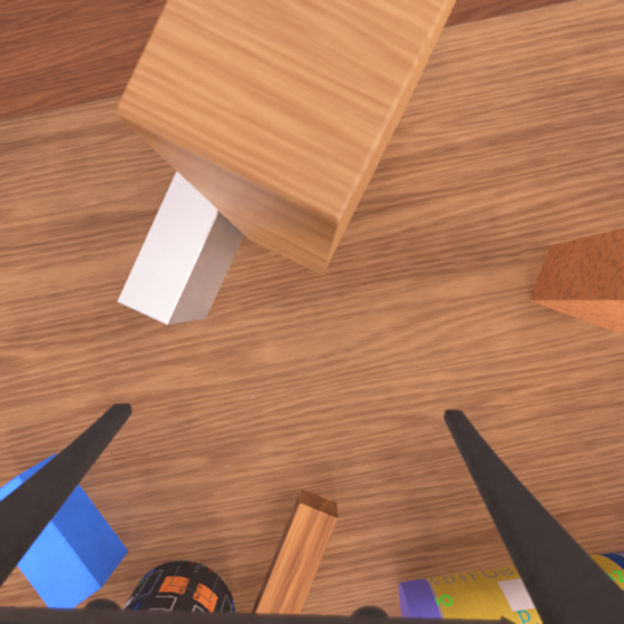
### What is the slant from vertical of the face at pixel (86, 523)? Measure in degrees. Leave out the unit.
0

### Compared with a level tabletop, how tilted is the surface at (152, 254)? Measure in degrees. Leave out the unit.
0

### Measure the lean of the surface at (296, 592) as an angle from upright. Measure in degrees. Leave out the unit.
90

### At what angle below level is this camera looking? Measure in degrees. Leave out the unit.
88

